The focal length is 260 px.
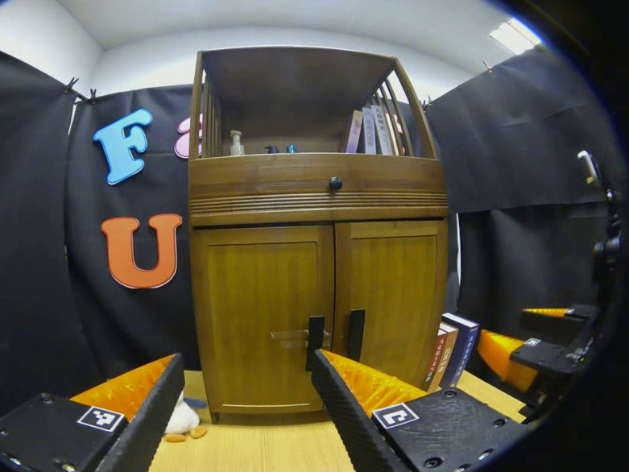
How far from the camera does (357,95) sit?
2.493 ft

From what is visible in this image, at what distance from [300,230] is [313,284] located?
0.382 ft

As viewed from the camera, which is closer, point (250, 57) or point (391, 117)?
point (250, 57)

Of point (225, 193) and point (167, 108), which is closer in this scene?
point (225, 193)

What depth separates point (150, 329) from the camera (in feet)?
2.42

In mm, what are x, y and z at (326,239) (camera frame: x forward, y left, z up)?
(477, -23, -7)

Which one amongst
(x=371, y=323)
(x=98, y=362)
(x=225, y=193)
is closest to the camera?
(x=225, y=193)

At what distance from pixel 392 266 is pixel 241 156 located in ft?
1.25

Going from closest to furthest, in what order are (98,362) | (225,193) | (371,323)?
(225,193), (371,323), (98,362)

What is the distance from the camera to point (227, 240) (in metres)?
0.44

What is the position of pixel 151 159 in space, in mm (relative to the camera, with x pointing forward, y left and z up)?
(773, 585, 334)

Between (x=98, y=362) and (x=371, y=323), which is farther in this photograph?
(x=98, y=362)

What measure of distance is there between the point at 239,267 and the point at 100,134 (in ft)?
2.99

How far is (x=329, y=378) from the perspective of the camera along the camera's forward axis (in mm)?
117

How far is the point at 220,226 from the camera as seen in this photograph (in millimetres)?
439

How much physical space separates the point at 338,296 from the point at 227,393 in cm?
35.2

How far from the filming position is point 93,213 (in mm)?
680

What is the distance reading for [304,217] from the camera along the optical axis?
464 millimetres

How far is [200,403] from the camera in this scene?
1.509 feet

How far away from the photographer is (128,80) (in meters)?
0.74

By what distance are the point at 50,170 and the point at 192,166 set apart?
675 millimetres

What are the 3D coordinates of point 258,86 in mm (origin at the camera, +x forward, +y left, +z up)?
(668, 141, 533)

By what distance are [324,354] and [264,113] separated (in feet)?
2.91
